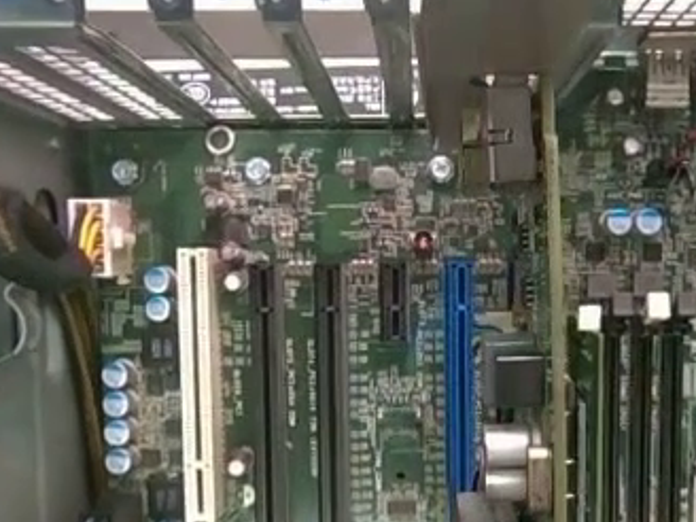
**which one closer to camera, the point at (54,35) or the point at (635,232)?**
the point at (54,35)

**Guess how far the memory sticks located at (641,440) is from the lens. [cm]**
25.8 centimeters

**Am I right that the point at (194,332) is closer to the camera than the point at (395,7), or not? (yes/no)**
no

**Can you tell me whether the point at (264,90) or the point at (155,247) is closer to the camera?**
the point at (264,90)

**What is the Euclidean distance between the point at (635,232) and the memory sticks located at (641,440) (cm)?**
6.7 centimeters

